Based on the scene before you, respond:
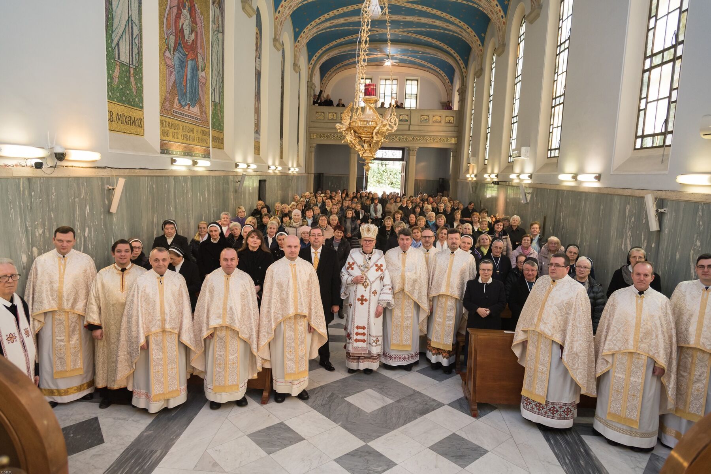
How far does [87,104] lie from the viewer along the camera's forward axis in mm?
5969

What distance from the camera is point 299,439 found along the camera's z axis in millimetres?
4316

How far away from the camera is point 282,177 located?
1870cm

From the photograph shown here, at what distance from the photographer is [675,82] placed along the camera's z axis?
6.56 metres

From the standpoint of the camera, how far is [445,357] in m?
6.02

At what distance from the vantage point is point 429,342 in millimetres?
6207

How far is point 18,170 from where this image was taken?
4531mm

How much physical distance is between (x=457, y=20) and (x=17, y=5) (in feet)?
58.5

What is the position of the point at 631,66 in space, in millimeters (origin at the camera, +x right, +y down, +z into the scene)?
(4597, -2842, 7590)

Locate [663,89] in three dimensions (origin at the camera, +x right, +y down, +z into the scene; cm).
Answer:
(468, -223, 692)

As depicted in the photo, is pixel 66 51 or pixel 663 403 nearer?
pixel 663 403

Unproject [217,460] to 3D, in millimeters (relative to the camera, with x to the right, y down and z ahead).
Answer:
(-1190, 1919, 3920)

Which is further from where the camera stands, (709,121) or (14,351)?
(709,121)

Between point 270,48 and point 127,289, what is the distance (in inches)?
509

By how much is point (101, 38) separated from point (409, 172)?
775 inches

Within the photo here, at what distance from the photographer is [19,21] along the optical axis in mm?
4664

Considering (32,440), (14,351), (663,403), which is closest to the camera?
(32,440)

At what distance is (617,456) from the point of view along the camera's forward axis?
4.21m

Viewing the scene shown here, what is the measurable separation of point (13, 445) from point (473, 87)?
926 inches

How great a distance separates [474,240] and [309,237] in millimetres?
4691

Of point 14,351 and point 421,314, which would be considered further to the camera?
point 421,314

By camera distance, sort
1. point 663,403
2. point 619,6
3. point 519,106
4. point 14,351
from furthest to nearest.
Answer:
point 519,106, point 619,6, point 663,403, point 14,351

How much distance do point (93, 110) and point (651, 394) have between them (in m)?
7.24
